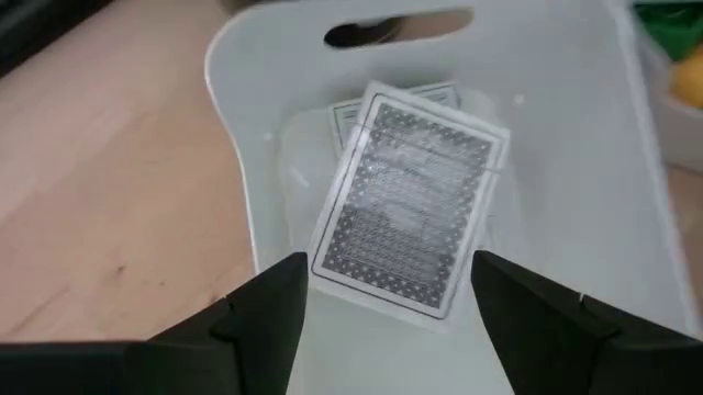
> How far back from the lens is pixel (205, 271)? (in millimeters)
184 mm
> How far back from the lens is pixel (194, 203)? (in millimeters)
187 mm
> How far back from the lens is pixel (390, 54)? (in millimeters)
143 mm
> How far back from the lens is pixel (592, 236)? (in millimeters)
148 mm
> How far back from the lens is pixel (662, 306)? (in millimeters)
115 mm
